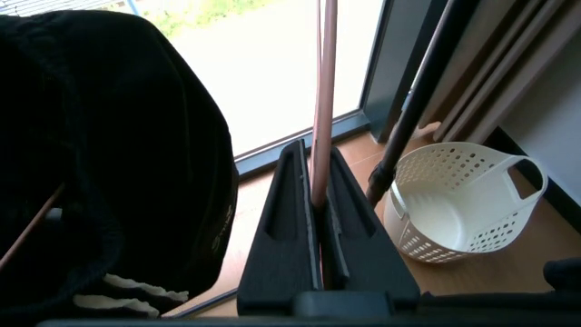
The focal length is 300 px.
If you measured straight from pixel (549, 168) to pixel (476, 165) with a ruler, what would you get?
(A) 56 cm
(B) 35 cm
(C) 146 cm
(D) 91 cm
B
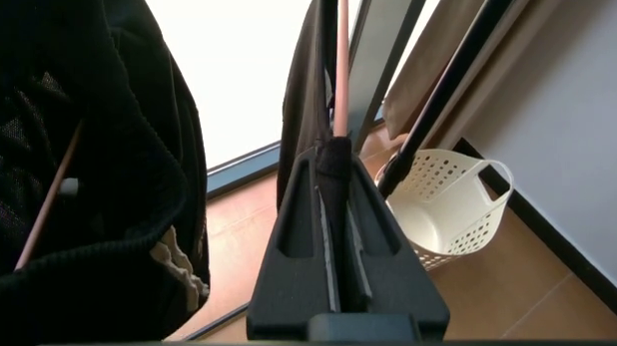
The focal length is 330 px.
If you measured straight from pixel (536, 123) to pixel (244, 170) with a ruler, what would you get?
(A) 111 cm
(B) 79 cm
A
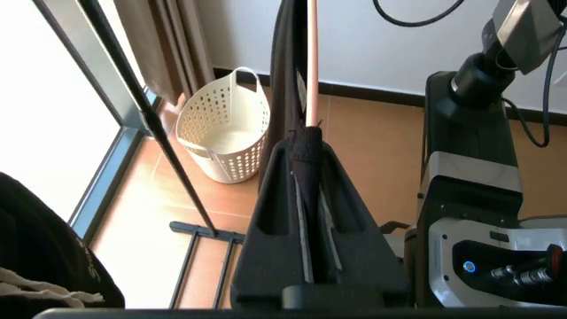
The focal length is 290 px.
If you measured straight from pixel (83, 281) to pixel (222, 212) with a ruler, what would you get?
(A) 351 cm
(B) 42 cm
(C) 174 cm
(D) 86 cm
D
